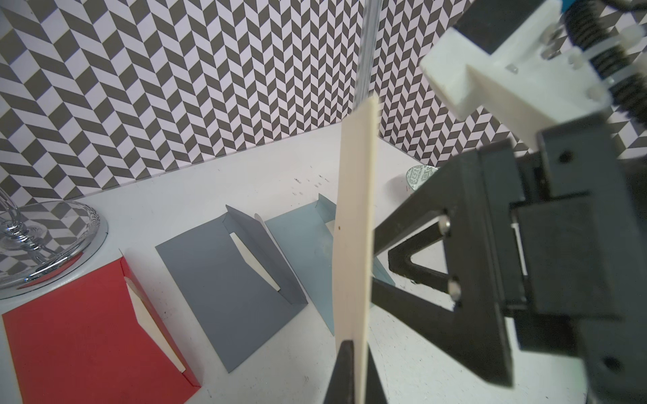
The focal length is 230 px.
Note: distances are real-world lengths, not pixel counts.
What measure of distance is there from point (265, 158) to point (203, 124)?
0.461ft

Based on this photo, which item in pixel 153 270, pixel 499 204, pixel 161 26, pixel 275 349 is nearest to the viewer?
pixel 499 204

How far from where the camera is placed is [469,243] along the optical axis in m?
0.08

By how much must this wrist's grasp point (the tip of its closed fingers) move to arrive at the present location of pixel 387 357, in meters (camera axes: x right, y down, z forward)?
(0.053, 0.111, 0.184)

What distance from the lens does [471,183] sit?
0.266ft

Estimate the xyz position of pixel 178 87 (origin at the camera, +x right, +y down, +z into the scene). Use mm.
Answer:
(-314, -232, 428)

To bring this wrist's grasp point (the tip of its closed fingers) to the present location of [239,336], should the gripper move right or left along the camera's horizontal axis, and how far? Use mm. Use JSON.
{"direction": "left", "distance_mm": 127}

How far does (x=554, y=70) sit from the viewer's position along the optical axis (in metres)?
0.10

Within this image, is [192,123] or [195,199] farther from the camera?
[192,123]

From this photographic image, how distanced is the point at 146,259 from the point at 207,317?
0.452ft

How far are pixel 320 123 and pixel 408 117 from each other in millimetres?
263

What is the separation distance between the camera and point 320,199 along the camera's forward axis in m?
0.45

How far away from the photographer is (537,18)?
0.10m

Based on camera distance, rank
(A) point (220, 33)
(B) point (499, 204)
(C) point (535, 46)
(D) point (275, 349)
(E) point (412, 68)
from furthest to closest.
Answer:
(E) point (412, 68)
(A) point (220, 33)
(D) point (275, 349)
(C) point (535, 46)
(B) point (499, 204)

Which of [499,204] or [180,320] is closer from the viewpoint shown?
[499,204]

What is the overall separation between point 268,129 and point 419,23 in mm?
441

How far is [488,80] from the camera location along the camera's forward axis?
107 mm

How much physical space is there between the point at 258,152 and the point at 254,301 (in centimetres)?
36.3

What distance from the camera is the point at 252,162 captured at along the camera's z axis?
0.52 m

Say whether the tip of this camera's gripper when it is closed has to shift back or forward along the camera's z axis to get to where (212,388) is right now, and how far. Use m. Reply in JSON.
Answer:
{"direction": "forward", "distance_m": 0.145}

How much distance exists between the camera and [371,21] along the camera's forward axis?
608 millimetres

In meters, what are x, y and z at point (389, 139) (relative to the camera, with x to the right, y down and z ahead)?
(0.152, -0.238, 0.735)

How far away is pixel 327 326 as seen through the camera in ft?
0.97

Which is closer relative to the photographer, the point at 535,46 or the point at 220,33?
the point at 535,46

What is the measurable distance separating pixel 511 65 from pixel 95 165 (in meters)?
0.60

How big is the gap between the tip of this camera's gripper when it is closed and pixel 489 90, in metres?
0.13

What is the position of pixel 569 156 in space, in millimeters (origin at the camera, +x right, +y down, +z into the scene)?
(73, -19, 73)
